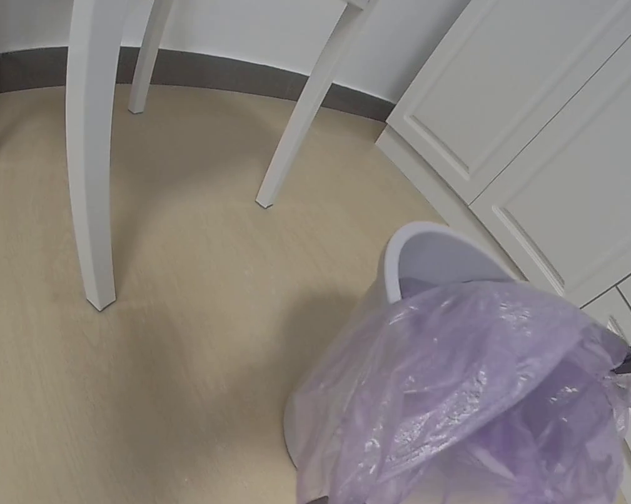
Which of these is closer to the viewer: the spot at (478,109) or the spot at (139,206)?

the spot at (139,206)

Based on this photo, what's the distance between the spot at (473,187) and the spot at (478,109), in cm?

about 21.6cm

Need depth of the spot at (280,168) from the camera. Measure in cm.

about 54.9cm

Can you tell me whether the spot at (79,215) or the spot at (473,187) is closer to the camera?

the spot at (79,215)

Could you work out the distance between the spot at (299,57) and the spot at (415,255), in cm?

about 90.7cm

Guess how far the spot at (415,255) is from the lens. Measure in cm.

about 27.6cm

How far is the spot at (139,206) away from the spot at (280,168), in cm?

about 23.0cm

